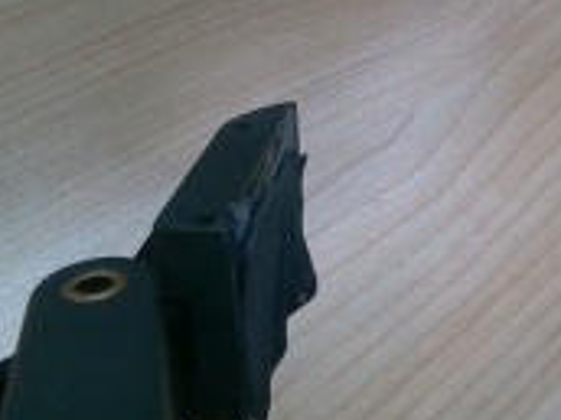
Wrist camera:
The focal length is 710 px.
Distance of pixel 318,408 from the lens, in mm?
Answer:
161 mm
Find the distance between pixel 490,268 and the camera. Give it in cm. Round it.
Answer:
18 cm
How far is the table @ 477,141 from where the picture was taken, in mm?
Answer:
186 mm
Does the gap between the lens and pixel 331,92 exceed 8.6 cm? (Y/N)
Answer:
Y
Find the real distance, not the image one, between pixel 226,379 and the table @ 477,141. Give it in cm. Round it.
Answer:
13 cm
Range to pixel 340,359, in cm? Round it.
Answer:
16 cm
